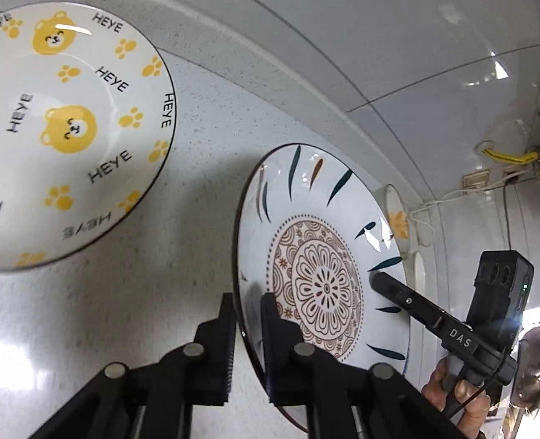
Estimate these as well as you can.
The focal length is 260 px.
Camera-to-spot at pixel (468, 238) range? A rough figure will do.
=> It's 62 cm away.
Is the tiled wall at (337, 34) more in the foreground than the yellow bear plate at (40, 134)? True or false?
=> False.
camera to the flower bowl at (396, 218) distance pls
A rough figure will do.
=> Close to 39 cm.
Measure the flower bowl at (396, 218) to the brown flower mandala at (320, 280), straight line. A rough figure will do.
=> Roughly 28 cm in a straight line.
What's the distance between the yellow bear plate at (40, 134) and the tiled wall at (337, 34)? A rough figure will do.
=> approx 25 cm
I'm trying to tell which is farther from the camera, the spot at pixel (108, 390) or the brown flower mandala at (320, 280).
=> It would be the brown flower mandala at (320, 280).
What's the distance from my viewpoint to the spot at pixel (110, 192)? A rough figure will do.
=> Depth: 12 cm.
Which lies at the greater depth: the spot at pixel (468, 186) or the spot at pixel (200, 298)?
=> The spot at pixel (468, 186), by depth.
